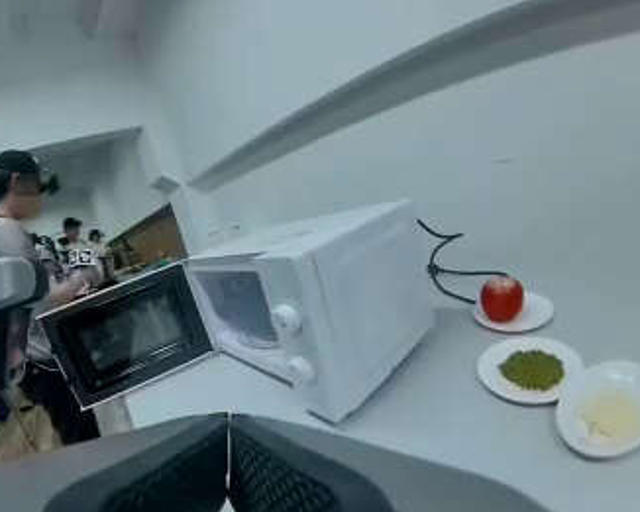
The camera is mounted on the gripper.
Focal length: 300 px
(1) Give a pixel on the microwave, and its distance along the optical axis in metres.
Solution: <338, 299>, 0.37 m
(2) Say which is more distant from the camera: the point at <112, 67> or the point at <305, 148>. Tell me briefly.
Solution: The point at <112, 67> sits farther back.
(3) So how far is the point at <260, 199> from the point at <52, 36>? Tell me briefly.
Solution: ~2.45 m
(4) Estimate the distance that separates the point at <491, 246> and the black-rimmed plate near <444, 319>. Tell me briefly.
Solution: I can't tell, because I don't see any black-rimmed plate.
